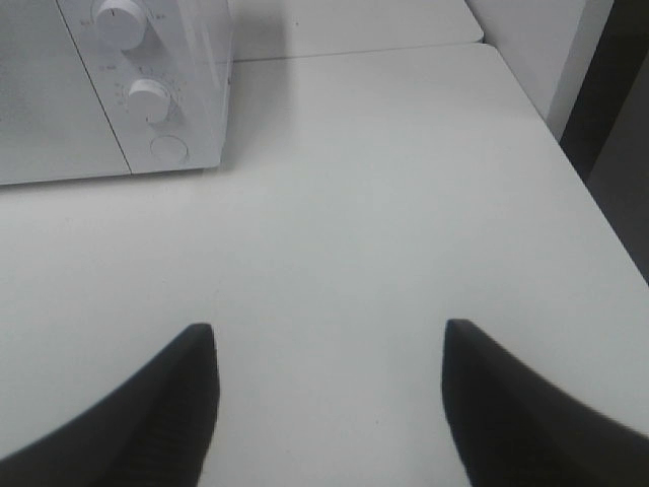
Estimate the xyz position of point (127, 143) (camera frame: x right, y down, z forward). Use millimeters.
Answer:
(-195, -81, 504)

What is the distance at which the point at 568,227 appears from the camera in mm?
482

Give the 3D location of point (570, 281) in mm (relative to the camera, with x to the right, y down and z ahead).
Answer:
(212, 48, 441)

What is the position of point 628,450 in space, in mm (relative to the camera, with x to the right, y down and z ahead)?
(41, 31, 70)

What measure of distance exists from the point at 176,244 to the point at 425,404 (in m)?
0.267

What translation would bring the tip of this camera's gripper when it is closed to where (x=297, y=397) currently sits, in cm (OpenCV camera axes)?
(-2.0, 9.7, 25.9)

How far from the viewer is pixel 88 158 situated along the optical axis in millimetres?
515

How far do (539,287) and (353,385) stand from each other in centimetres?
18.4

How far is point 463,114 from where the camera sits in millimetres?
609

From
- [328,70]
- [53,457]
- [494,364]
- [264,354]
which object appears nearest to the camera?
[53,457]

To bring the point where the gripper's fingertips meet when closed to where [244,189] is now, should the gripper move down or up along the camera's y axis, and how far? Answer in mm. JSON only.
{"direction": "up", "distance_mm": 70}

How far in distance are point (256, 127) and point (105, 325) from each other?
11.30 inches

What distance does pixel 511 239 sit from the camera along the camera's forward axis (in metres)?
0.475

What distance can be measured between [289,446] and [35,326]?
0.239 metres

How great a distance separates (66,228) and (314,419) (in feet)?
1.026

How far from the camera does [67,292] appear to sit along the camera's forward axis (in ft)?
1.476

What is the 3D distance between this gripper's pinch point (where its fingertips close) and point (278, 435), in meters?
0.270

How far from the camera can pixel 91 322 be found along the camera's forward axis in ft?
1.406

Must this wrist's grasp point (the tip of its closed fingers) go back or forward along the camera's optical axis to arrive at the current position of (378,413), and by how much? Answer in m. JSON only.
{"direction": "forward", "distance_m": 0.249}

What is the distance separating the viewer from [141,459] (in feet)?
0.254

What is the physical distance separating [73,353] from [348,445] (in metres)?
0.229

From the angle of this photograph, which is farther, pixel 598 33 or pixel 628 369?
pixel 598 33

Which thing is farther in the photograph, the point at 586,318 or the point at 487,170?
the point at 487,170

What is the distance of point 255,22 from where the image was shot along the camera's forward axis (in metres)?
0.779

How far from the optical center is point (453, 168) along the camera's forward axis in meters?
0.545

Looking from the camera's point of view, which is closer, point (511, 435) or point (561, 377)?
point (511, 435)

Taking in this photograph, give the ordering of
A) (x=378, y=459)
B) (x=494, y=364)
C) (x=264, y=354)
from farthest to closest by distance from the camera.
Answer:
(x=264, y=354) → (x=378, y=459) → (x=494, y=364)
